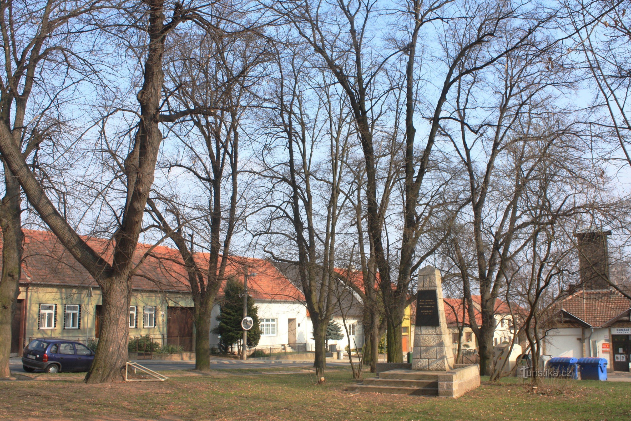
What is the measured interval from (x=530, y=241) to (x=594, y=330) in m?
26.4

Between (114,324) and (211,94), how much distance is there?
5848mm

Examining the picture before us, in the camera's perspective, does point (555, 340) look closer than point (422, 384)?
No

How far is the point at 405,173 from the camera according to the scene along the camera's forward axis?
18.9 metres

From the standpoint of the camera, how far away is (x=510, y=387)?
13.3 meters

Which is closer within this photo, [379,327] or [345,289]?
[345,289]

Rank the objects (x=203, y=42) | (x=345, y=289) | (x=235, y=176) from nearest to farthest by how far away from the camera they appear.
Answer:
1. (x=203, y=42)
2. (x=345, y=289)
3. (x=235, y=176)

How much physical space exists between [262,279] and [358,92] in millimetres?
25271

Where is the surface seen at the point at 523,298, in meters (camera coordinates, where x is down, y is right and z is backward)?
(3.23, 7.66, -18.75)

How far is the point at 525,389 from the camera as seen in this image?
488 inches

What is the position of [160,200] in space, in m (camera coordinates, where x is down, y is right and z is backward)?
(-0.25, -3.92, -12.91)

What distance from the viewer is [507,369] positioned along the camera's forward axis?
2467cm

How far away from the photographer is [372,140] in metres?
19.5

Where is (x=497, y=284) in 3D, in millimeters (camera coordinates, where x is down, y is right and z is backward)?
(2622, 6468, -18125)

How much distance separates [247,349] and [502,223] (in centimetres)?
2289

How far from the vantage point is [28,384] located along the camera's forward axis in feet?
38.2

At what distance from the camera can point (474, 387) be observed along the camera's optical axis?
43.7 feet

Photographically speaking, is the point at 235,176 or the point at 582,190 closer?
the point at 582,190

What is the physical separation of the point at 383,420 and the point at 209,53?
851 cm

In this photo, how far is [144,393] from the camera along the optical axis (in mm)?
10508

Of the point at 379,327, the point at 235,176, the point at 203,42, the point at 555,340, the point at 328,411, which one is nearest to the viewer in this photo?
the point at 328,411

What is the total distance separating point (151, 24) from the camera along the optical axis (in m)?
11.7

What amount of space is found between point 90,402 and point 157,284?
524 centimetres
